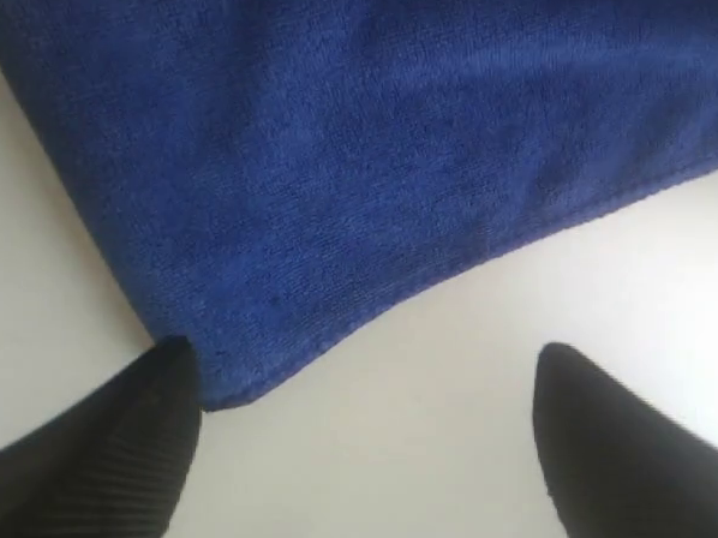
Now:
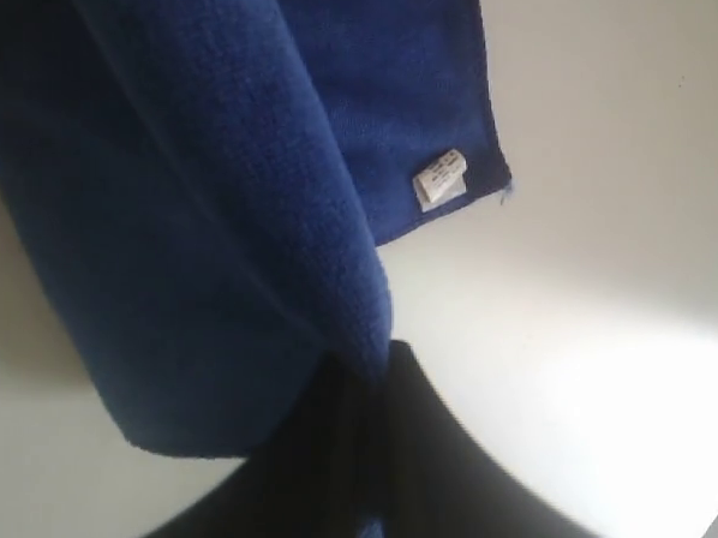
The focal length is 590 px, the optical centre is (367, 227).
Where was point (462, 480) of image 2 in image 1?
on the gripper
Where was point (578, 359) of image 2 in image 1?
out of view
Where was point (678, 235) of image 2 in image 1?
out of view
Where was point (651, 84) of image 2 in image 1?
out of view
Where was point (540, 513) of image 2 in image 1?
on the gripper
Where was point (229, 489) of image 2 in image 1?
on the gripper
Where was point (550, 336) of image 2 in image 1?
out of view
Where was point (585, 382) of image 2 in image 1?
out of view
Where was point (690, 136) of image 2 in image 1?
out of view
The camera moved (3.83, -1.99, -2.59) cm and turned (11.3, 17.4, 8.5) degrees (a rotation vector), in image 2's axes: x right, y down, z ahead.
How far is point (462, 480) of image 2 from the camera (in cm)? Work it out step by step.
In image 1: it moves with the camera, so can't triangulate
Estimated depth: about 7.1 cm
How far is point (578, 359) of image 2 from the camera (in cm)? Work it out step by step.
In image 1: out of view, so can't triangulate
Estimated depth: about 36.5 cm
